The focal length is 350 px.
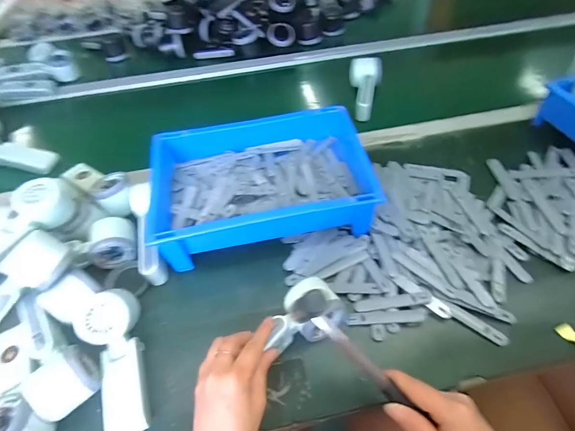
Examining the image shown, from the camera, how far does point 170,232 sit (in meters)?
0.45

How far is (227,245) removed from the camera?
0.50 metres

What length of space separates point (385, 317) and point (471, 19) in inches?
51.72

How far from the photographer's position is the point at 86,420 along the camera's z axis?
1.278 ft

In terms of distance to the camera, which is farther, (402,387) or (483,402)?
(483,402)

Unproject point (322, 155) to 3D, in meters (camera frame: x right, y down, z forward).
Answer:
(0.057, -0.098, 0.572)

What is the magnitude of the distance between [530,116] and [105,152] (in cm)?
108.7

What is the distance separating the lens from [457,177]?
0.56 m

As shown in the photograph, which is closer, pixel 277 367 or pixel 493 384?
pixel 277 367

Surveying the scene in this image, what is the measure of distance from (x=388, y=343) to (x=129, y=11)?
1107 mm

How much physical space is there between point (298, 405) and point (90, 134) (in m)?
0.98

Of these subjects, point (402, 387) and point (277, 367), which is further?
point (277, 367)

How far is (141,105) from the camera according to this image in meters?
1.08

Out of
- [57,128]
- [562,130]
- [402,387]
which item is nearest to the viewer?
[402,387]

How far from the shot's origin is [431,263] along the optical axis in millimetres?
458

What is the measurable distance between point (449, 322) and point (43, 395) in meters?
0.46

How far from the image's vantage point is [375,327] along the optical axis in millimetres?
422

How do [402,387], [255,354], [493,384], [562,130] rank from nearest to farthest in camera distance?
[402,387]
[255,354]
[562,130]
[493,384]

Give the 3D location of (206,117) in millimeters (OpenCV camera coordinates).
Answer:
(-266, -326, 1171)

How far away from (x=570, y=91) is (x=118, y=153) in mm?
1117

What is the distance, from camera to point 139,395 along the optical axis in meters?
0.38

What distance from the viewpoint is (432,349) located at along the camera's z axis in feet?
1.31

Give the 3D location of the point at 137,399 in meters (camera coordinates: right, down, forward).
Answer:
(-0.160, 0.198, 0.381)
